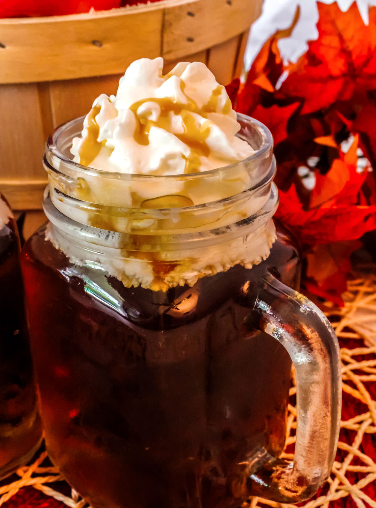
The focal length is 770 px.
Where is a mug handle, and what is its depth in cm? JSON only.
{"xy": [311, 394], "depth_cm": 23.7}
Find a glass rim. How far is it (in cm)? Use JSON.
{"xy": [153, 178], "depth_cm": 22.2}
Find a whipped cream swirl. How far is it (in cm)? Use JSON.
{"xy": [162, 123], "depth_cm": 23.8}
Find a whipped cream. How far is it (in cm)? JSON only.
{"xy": [162, 182], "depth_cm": 22.3}
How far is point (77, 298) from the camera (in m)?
0.241
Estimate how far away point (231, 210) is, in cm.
23.4
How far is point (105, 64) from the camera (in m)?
0.297
